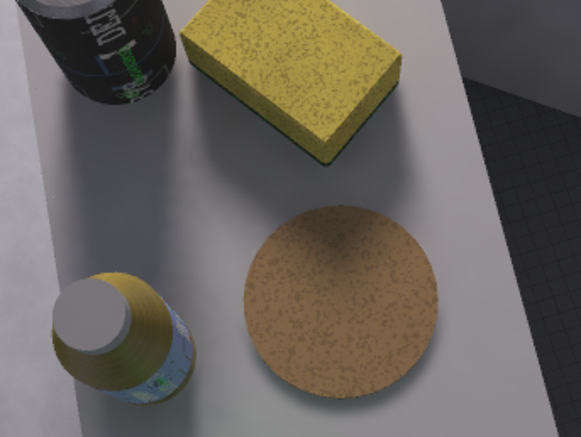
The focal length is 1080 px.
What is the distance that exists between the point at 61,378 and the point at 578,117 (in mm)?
1169

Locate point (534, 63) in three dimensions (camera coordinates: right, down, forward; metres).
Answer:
(0.203, -0.129, 0.888)

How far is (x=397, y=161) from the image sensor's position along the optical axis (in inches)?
23.52

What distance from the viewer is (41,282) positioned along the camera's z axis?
190.4 centimetres

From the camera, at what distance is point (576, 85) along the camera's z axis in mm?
896

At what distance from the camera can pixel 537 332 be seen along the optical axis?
2.988ft

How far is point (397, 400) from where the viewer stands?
0.565m

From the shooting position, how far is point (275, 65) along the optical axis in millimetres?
573

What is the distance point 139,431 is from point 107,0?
0.222 metres

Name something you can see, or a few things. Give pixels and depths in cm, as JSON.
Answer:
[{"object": "coaster", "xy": [341, 302], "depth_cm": 57.5}, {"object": "sponge", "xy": [292, 56], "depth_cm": 57.3}]

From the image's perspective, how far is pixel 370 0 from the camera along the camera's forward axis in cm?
62.3

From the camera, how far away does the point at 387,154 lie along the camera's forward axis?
59.9 centimetres

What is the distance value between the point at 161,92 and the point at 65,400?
1329 mm

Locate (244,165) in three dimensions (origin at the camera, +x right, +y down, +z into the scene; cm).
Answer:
(-2.5, -3.0, 60.1)

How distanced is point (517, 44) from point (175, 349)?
1.564 feet
